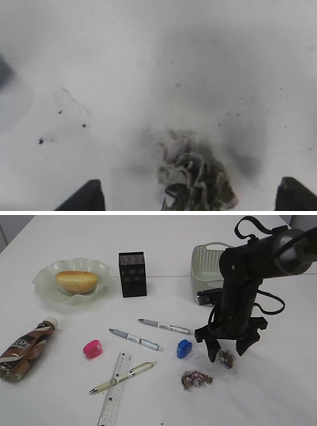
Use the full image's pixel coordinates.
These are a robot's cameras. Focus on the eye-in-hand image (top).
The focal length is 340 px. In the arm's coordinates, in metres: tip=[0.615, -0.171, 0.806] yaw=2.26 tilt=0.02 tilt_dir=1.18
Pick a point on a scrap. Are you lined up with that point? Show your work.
Scrap: at (193, 196)
Going straight down, the gripper lands at: (188, 188)
Offset right in the image ~ 0.002 m
Offset up in the image ~ -0.001 m
Image right, in the arm's axes = (cos(yaw), sin(yaw)) = (cos(2.26), sin(2.26)) = (-0.636, 0.772)
Image up, in the arm's axes = (-sin(yaw), cos(yaw)) = (-0.772, -0.636)
Move = offset right * image right + offset up * image up = 0.002 * (-0.636, 0.772) + (-0.001) * (-0.772, -0.636) = (-0.001, 0.002) m
Target = tip + move = (0.615, -0.171) + (-0.001, 0.002) = (0.614, -0.169) m
Distance to move = sqrt((-0.001)**2 + 0.002**2) = 0.002 m
Lined up (within 0.02 m)? 0.002 < 0.02, so yes
